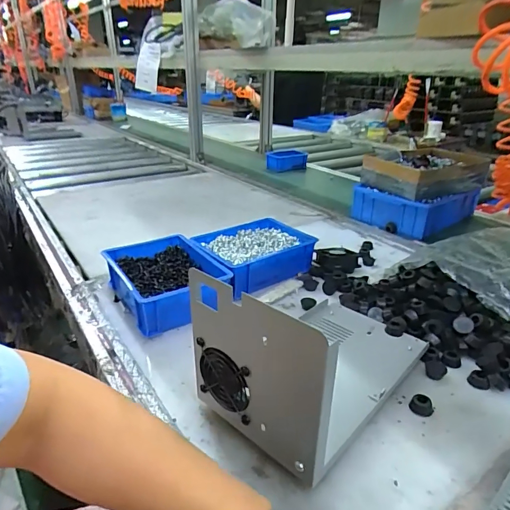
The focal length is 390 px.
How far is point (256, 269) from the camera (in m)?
0.71
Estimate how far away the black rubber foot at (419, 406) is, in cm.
43.6
